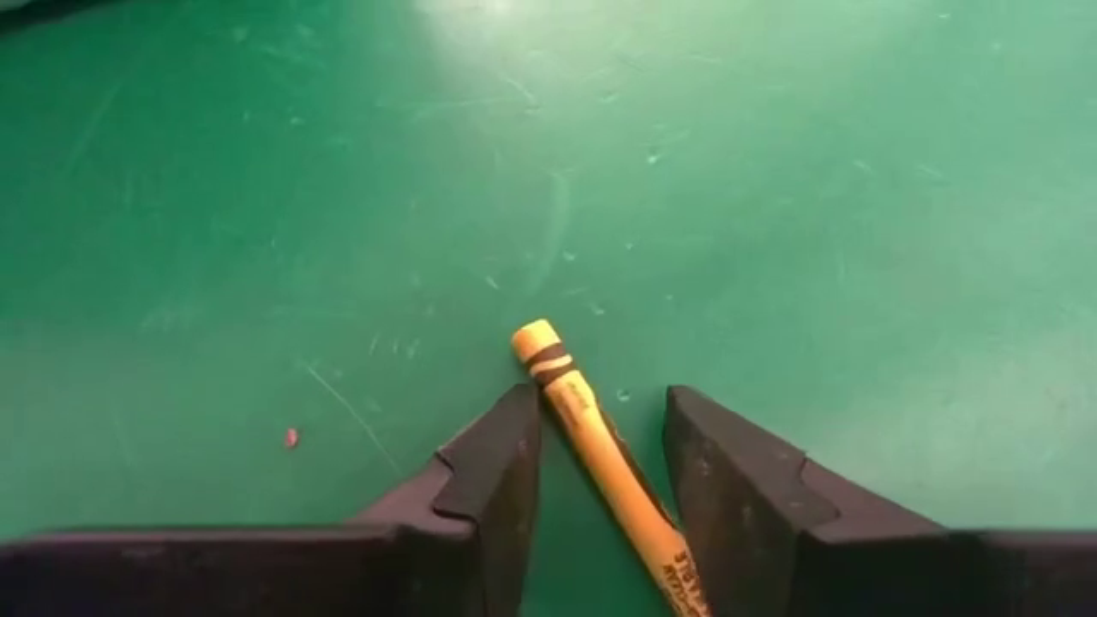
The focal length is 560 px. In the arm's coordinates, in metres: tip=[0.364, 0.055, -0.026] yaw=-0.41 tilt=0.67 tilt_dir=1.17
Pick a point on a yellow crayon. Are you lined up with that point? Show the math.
Yellow crayon: pixel (575, 420)
Where the gripper would land if lowered vertically: (604, 410)
Error right in the picture ≈ -0.006 m
Error up in the picture ≈ -0.004 m
Picture right, in the arm's axes = (cos(yaw), sin(yaw)) = (cos(-0.41), sin(-0.41)) = (0.917, -0.399)
Picture up, in the arm's axes = (-sin(yaw), cos(yaw)) = (0.399, 0.917)
Move = error right × picture right + error up × picture up = -0.006 × (0.917, -0.399) + (-0.004) × (0.399, 0.917) = (-0.007, -0.001) m
Goal = tip + move = (0.364, 0.055) + (-0.007, -0.001) = (0.357, 0.054) m
Length of the move = √((-0.007)² + (-0.001)²) = 0.007 m
Lined up (within 0.02 m)? 0.007 < 0.02, so yes
